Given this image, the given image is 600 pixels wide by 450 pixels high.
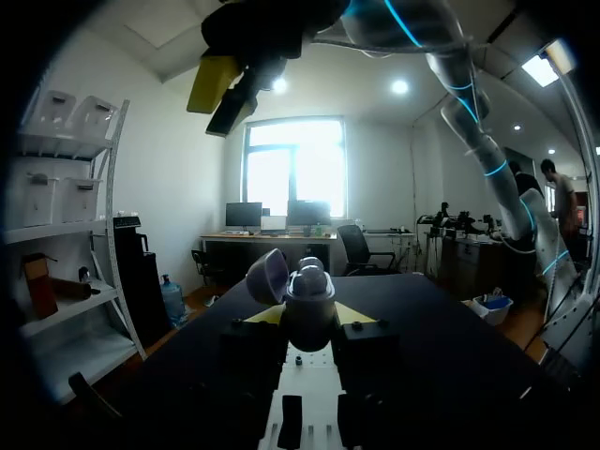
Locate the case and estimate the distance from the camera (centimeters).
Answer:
(307, 301), 8.9 centimeters

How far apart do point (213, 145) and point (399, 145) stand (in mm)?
2687

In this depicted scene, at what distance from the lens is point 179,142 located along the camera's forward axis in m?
1.738

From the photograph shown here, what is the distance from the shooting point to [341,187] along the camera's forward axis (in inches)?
104.39

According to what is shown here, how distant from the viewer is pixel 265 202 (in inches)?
110.19

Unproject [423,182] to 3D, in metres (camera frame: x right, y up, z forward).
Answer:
(1.649, 0.680, 2.453)

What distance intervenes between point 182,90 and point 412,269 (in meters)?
3.633

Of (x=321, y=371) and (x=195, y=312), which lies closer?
(x=321, y=371)

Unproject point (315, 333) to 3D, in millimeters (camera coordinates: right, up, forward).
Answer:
(3, -53, 92)

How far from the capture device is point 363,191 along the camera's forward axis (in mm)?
2583

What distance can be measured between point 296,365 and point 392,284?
45.6 centimetres

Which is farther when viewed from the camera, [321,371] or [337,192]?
[337,192]

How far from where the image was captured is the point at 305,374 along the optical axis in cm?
23.0

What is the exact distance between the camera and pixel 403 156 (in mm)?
2479

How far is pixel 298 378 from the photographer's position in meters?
0.222

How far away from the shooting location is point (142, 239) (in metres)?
1.192

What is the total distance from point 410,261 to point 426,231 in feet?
1.463

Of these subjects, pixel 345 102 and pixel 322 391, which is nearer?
pixel 322 391
